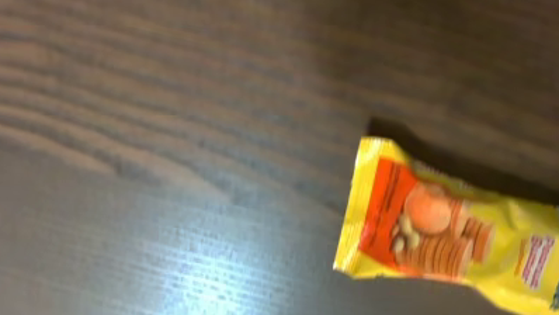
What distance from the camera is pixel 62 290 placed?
246 mm

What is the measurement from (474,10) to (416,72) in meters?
0.04

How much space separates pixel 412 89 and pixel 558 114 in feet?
0.23

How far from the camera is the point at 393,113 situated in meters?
0.22

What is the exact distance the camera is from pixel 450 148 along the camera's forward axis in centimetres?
21.6

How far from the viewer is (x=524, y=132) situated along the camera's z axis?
21.1 centimetres

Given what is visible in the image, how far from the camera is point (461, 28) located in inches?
8.24

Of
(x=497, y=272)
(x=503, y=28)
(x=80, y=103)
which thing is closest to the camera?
(x=497, y=272)

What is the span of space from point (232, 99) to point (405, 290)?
12.9 centimetres

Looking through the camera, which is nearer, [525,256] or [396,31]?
[525,256]

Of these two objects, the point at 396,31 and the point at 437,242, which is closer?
the point at 437,242

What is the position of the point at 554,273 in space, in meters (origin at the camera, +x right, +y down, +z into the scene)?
(0.118, 0.050, 0.187)

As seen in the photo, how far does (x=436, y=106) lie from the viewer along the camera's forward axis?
21.4cm

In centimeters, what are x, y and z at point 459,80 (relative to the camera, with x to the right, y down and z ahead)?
(8.4, -3.5, 21.2)

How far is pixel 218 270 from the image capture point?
23.5cm

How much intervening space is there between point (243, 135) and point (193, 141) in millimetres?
25

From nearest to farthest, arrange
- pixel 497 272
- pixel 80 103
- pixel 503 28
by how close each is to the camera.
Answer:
pixel 497 272
pixel 503 28
pixel 80 103

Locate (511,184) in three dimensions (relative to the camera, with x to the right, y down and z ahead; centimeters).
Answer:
(11.2, 1.3, 21.5)

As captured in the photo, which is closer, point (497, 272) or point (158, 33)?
point (497, 272)

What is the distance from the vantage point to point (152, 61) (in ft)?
0.74

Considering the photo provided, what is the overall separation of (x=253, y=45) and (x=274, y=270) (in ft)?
0.37

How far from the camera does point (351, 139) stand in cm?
22.0

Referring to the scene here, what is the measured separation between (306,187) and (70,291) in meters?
0.14
